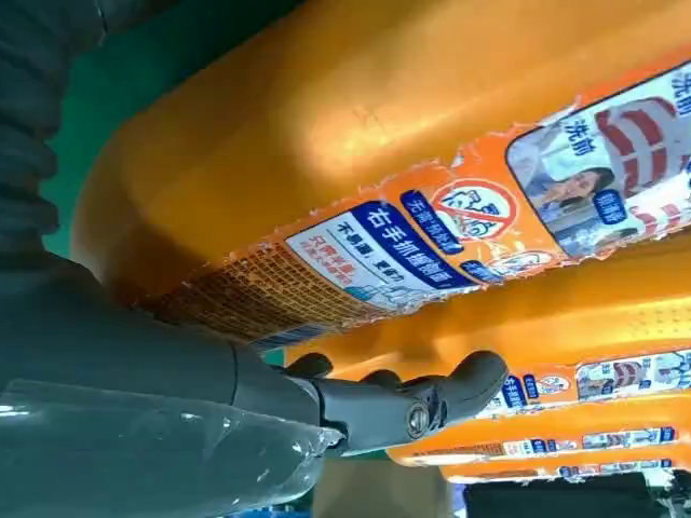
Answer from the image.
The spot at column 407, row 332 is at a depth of one hundred ninety-six millimetres.
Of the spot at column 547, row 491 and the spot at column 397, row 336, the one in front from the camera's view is the spot at column 397, row 336.
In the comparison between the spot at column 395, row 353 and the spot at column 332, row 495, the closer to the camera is the spot at column 395, row 353.
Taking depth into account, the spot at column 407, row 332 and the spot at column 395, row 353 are ten millimetres apart.
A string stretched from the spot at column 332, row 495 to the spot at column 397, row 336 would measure six hundred twenty-four millimetres.
